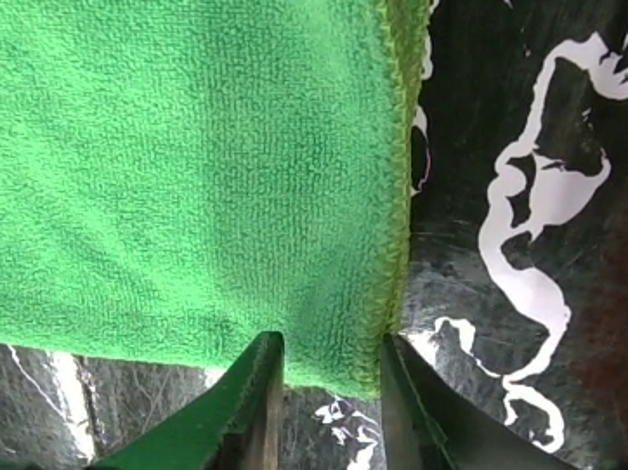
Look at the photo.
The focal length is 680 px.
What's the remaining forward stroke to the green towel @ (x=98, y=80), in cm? 4 cm.
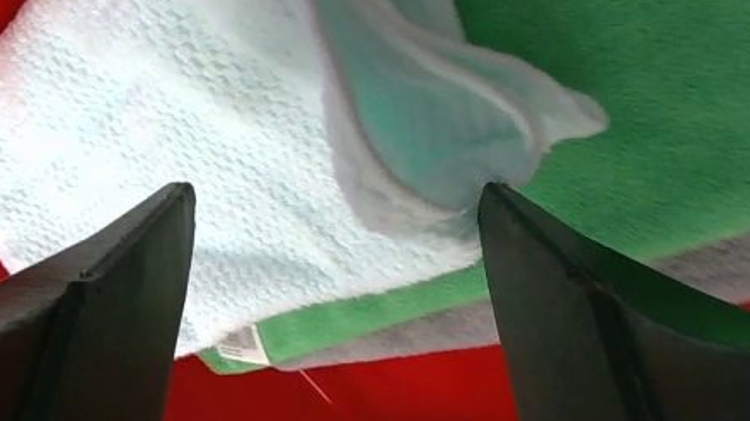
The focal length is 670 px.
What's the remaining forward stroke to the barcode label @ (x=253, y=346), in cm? 2 cm.
